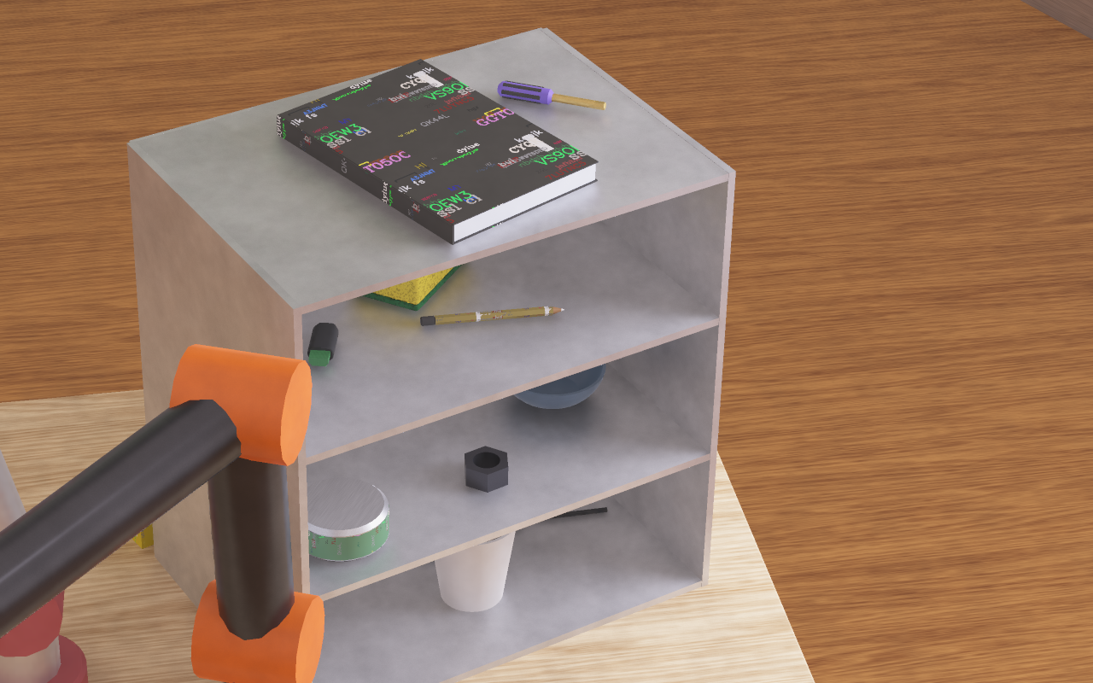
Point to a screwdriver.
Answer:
(542, 96)

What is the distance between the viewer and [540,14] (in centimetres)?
533.4

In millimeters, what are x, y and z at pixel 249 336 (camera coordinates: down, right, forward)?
(-4, -247, 2424)

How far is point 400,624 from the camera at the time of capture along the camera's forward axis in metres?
2.707

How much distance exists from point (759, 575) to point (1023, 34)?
2.718 m

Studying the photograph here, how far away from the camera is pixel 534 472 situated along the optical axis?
265.7 centimetres

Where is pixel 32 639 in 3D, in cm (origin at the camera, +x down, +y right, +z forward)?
(25.9, -44.7, 253.0)

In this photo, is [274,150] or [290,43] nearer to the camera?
[274,150]

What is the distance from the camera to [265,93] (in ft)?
16.612

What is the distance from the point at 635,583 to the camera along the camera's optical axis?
276.5 centimetres

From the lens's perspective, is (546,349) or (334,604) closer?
(546,349)

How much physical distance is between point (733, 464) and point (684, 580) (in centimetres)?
141.9

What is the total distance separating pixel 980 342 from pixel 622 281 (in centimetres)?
190.5

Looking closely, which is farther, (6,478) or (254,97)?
(254,97)

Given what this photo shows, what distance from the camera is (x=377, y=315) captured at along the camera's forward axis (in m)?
2.596

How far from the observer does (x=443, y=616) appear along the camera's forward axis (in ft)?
8.917

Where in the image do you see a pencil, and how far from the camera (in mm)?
(489, 315), 2588 mm

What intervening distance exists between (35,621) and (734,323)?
2121 millimetres

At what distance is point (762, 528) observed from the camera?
405.8 centimetres
